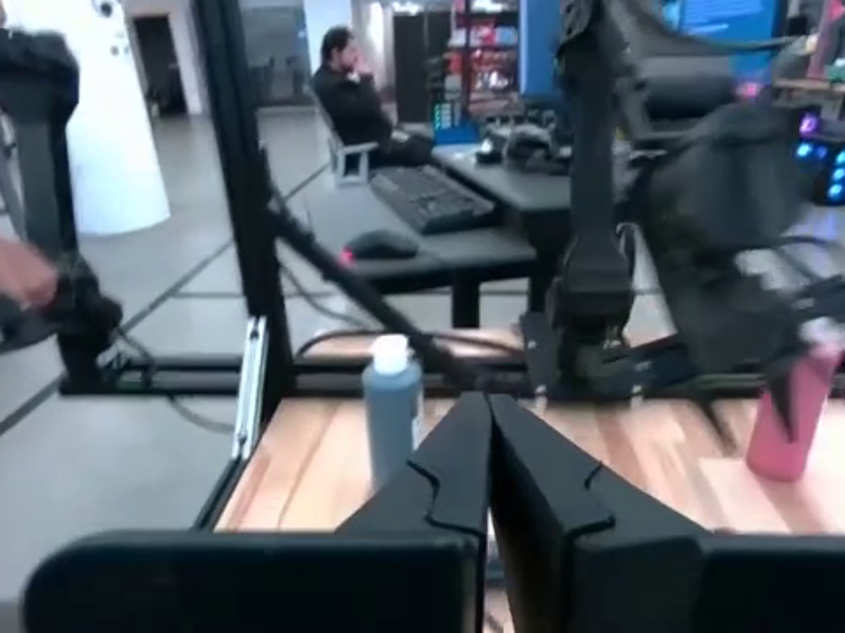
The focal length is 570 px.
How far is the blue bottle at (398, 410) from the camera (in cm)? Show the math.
Real span ≈ 4.5 cm
Edge pixels: (367, 413), (421, 409)
Span in pixels = √((421 − 367)² + (413 − 409)²) = 54 px
Depth = focal length × real span / span in pixels = 570 × 4.5 / 54 = 47.5 cm
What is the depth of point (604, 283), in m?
0.600
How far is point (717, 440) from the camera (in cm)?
59.0
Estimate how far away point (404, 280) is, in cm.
90.6
